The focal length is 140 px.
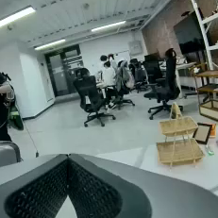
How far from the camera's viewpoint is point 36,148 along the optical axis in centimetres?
224.7

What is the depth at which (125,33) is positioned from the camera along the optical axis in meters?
5.11

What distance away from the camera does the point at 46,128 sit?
125.42 inches

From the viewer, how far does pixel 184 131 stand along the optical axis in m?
0.76

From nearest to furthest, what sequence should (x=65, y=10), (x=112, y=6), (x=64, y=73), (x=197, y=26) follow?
(x=197, y=26)
(x=65, y=10)
(x=112, y=6)
(x=64, y=73)

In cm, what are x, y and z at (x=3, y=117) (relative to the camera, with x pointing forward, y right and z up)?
(141.9, -124.6, -14.5)

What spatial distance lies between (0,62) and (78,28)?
10.055ft

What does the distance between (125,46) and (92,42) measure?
123.2 centimetres

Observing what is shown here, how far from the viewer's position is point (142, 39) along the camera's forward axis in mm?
5211

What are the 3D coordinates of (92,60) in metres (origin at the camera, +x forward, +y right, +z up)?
(5.159, -0.556, 1.839)

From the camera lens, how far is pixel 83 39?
4.89 meters

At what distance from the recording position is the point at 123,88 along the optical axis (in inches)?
141.85

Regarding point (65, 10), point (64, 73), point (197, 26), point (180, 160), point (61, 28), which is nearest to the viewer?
point (180, 160)

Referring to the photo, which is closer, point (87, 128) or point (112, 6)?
point (87, 128)

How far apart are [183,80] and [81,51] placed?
3.55m

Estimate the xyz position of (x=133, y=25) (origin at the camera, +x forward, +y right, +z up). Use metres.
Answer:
(5.129, 1.100, 3.215)

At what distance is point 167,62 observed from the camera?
2.25 metres

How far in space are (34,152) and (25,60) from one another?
11.729 feet

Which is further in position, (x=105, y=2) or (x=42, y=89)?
(x=42, y=89)

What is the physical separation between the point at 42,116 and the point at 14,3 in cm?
346.1

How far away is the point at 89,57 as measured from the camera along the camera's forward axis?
16.769ft

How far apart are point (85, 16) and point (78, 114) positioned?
306.9cm

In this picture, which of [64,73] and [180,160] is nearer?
[180,160]
